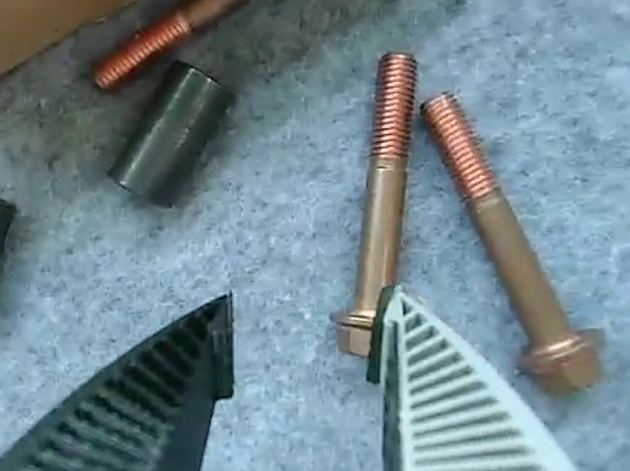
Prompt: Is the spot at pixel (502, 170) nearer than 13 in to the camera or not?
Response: yes

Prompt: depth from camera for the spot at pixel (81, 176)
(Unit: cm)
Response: 16.9 cm

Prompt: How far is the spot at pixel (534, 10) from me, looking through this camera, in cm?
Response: 16.1 cm

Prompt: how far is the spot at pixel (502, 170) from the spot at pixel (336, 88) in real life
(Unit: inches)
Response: 1.8 in

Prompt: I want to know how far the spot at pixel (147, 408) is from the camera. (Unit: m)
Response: 0.095 m

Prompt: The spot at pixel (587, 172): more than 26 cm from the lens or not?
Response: no

